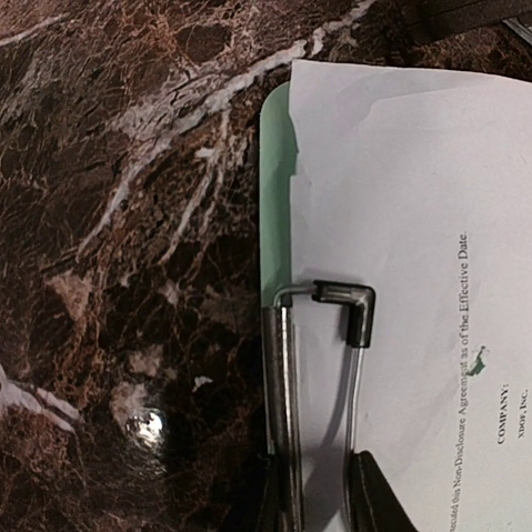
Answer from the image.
<question>If the robot moves its gripper to the left, does the gripper head away from the pale green clipboard @ (x=278, y=142)? Write 1 for yes and 0 for no.</question>
<answer>0</answer>
<question>Does a forward move of 2 cm take the gripper's fingertips past the pale green clipboard @ (x=278, y=142)? Write 1 for yes and 0 for no.</question>
<answer>0</answer>
